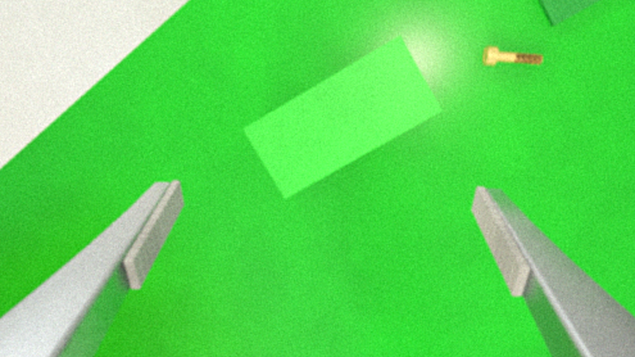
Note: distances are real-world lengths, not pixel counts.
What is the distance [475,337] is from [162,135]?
32.9 cm

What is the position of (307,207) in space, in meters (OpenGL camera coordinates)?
(-0.009, -0.025, -0.378)

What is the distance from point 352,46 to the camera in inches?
13.64

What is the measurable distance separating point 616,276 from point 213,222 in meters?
0.351

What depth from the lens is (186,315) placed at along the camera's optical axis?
1.344ft

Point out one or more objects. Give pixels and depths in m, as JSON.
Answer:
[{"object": "block", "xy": [343, 117], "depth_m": 0.305}, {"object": "bolt", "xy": [497, 55], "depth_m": 0.323}]

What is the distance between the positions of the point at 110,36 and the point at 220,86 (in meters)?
1.054

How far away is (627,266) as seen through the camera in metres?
0.361

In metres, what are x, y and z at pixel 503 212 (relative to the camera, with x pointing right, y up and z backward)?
(0.041, -0.007, -0.094)

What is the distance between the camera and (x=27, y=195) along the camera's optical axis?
0.401m

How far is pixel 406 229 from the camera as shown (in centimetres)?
37.3

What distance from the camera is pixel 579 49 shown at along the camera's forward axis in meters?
0.330

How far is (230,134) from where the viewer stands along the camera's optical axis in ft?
1.217

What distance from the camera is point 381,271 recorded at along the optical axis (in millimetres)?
383

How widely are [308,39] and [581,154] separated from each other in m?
0.244
